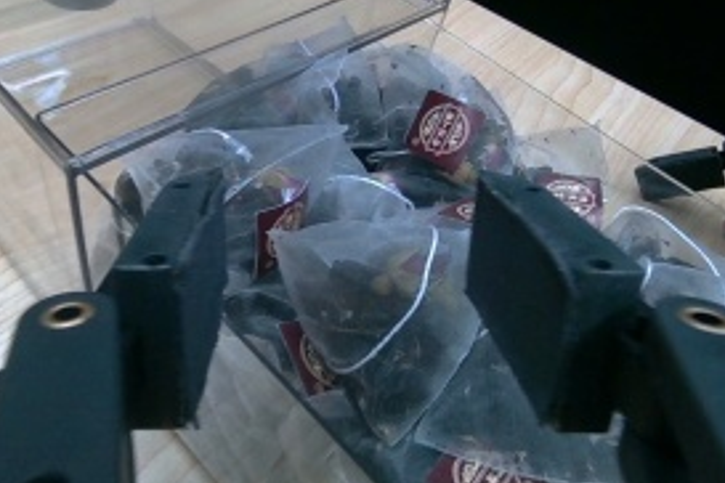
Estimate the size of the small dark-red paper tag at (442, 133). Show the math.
Physical span ≈ 2.0 cm
Edge pixels: (428, 161), (458, 102)
Span in pixels = sqrt((458 - 428)^2 + (161 - 102)^2) = 66 px
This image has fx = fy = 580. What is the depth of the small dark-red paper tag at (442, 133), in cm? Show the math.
Depth = focal length * physical span / span in pixels = 580 * 2.0 / 66 = 17.6 cm
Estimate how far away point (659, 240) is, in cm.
17.8
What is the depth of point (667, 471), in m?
0.062
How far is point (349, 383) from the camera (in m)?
0.123
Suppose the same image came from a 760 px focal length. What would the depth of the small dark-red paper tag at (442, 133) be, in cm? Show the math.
Depth = focal length * physical span / span in pixels = 760 * 2.0 / 66 = 23.0 cm
